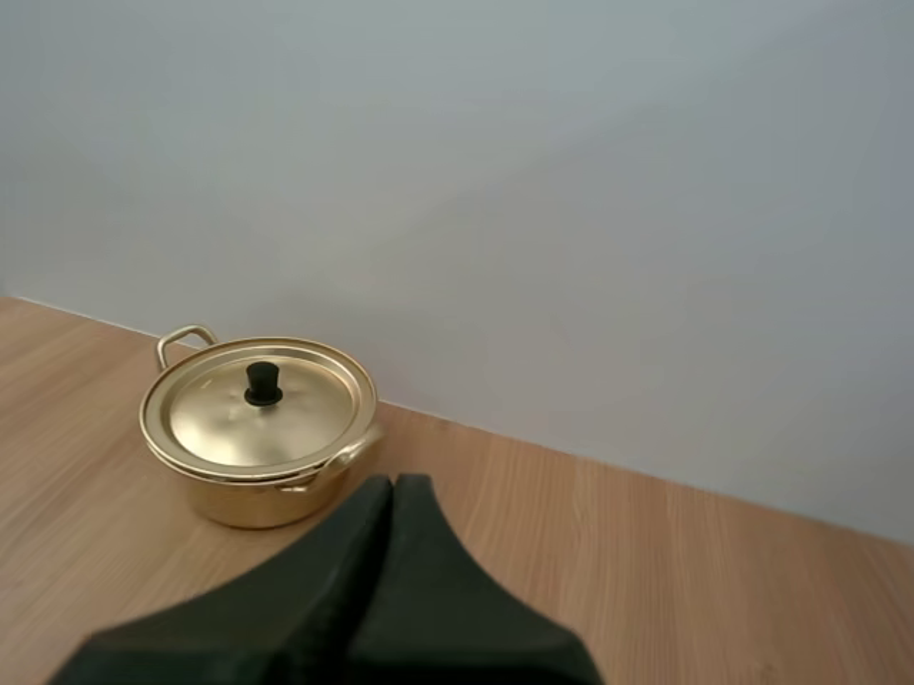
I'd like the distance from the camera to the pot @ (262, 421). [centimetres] around 39.3 centimetres
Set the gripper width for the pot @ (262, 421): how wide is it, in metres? around 0.169 metres
